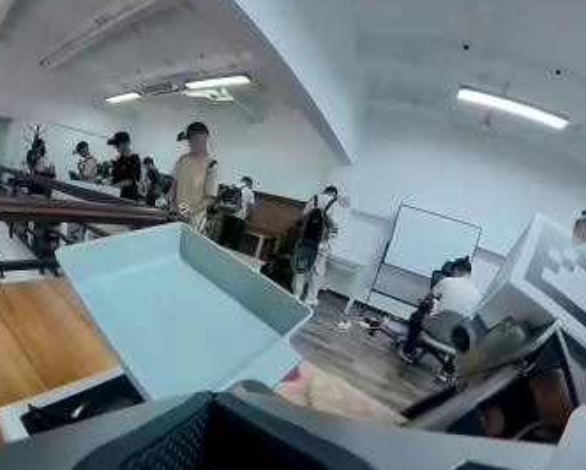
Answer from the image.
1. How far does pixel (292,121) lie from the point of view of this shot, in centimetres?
473.4 centimetres.
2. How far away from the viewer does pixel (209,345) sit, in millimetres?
208 millimetres.
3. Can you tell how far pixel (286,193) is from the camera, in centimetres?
470.7 centimetres.
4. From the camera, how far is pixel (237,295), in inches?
10.7 inches.
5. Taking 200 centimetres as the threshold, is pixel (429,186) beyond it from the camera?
Yes.
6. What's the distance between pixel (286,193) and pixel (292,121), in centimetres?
131.3 centimetres.
